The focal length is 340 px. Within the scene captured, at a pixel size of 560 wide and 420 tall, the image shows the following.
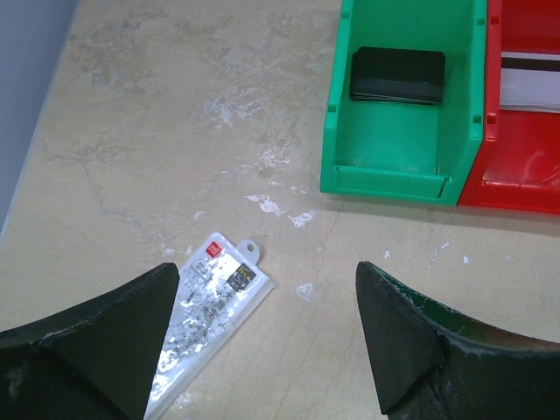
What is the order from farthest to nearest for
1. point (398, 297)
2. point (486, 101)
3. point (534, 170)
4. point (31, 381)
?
point (534, 170) > point (486, 101) > point (398, 297) > point (31, 381)

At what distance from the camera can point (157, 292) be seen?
123mm

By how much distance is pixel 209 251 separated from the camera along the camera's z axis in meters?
0.338

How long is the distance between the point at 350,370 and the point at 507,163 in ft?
0.811

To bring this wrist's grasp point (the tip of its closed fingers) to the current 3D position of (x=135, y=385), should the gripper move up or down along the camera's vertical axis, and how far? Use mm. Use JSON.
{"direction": "down", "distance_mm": 28}

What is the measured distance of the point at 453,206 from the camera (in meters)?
0.325

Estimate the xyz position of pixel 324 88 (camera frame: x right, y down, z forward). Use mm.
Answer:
(43, -134, 367)

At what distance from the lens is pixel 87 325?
7.9 centimetres

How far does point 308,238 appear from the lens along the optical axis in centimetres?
33.4

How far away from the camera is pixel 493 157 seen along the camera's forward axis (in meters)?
0.328

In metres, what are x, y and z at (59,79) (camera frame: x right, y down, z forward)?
(-0.274, -0.164, 0.411)

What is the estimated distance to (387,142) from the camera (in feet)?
1.131

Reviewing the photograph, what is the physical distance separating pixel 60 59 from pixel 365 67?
1.212 ft

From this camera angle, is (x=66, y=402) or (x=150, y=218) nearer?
(x=66, y=402)

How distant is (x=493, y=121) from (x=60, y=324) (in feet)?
0.971

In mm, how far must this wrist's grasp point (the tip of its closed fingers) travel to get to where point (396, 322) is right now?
65

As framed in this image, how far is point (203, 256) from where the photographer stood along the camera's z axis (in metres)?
0.338

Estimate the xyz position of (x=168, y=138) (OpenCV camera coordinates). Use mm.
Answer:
(-128, -82, 375)

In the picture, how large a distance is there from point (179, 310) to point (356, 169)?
212mm

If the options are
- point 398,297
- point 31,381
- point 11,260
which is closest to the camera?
point 31,381

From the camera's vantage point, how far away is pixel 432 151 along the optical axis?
337 millimetres

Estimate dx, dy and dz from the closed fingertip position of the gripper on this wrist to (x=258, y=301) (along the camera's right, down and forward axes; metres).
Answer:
(-0.016, 0.059, 0.175)

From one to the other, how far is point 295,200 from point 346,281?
93 millimetres

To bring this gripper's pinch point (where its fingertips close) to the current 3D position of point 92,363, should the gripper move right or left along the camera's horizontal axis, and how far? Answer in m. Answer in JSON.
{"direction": "left", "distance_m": 0.037}

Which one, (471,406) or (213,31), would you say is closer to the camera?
(471,406)

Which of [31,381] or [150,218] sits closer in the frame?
[31,381]

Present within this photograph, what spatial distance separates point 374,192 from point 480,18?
0.546 ft
